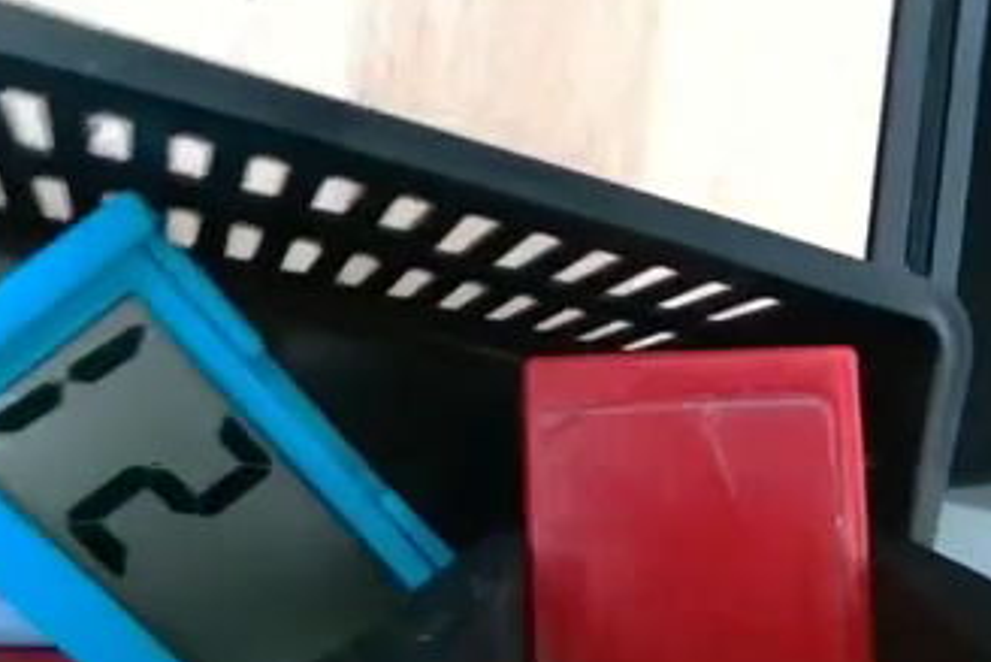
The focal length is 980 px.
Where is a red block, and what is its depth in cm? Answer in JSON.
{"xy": [699, 630], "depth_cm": 9.0}
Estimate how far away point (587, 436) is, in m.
0.092
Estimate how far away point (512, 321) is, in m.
0.133
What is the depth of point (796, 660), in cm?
9.0
